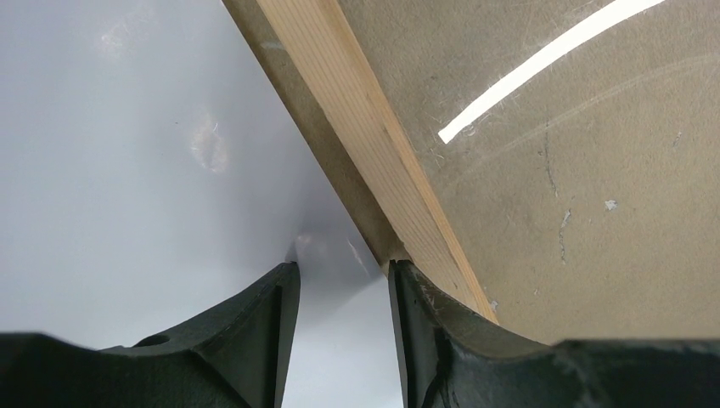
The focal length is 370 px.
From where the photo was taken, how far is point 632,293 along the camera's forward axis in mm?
193

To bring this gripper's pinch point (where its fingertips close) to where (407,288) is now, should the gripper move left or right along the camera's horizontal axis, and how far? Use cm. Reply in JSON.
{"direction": "right", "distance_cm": 2.1}

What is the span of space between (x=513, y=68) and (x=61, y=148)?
155 mm

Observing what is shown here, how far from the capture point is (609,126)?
5.77 inches

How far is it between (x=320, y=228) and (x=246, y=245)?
29 millimetres

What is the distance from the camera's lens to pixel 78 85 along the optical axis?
0.11 meters

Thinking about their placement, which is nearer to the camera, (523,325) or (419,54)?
(419,54)

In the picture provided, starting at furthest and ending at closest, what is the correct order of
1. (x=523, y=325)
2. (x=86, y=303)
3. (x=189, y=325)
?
(x=523, y=325), (x=86, y=303), (x=189, y=325)

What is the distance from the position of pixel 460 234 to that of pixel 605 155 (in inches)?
2.71

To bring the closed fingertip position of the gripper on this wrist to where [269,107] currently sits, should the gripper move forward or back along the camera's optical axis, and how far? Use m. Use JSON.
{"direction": "back", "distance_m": 0.025}

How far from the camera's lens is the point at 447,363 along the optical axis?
0.209ft

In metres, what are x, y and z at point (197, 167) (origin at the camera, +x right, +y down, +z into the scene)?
(-0.059, -0.014, 0.127)

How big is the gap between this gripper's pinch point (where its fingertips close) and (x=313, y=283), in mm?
18

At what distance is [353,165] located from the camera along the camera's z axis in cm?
13.7

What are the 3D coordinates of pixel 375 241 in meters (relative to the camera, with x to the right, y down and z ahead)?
(0.004, 0.014, 0.152)

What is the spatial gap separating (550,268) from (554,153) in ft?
0.20

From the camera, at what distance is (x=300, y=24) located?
4.35 inches

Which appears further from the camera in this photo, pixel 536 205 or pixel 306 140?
pixel 536 205

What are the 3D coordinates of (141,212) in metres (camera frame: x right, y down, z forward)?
(-0.081, 0.002, 0.131)

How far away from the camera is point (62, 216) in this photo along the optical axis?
12.7cm

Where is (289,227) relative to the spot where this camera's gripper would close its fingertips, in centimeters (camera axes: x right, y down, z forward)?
(-2.2, -1.7, -0.5)

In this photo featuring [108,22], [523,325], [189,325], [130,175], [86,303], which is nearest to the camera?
[189,325]

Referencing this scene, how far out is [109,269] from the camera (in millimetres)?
140

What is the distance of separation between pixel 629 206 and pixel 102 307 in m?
0.23

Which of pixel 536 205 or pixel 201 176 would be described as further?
pixel 536 205

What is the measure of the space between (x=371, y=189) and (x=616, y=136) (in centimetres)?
10.5

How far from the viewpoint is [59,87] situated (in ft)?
0.36
